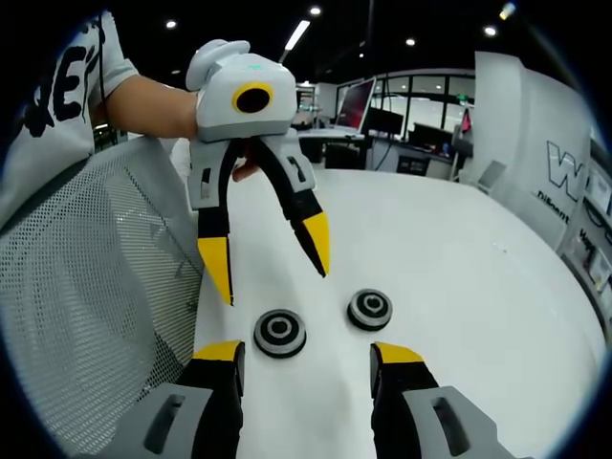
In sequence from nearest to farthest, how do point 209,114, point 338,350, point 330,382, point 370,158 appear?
point 209,114
point 330,382
point 338,350
point 370,158

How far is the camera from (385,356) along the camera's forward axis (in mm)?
85

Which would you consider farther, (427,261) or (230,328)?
(427,261)

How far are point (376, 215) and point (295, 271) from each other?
0.215 m

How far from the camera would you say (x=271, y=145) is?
15.1cm

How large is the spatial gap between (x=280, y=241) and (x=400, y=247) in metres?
0.179

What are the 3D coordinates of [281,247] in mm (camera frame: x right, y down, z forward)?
(-35, 5, 269)

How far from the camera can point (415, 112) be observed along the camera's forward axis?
9.143 ft

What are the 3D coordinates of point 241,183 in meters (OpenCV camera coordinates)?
(-0.167, -0.153, 0.475)

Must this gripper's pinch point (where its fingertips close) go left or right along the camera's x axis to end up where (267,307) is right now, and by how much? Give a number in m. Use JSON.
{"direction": "left", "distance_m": 0.044}

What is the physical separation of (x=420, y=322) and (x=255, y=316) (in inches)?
6.65

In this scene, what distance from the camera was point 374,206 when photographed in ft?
1.325

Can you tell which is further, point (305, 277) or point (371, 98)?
point (371, 98)

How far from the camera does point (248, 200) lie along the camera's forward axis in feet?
1.274

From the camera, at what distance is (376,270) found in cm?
24.2

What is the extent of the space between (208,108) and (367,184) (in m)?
0.483

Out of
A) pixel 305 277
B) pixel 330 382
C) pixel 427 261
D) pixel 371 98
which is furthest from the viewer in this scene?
pixel 371 98

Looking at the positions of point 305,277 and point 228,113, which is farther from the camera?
point 305,277

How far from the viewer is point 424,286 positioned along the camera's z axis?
22.1cm

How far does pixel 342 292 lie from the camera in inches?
8.35

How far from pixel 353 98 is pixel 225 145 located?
0.798 metres

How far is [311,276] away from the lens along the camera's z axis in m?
0.229

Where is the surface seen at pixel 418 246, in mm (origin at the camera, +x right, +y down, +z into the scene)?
(178, 4, 292)

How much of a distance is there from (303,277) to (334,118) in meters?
4.728

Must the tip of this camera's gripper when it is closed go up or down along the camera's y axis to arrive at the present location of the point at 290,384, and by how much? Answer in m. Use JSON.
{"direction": "down", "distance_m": 0.048}

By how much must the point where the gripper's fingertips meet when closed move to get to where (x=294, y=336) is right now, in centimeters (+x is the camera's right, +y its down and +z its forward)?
(-1.5, 1.2, 2.4)

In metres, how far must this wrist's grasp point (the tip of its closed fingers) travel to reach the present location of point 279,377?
0.052
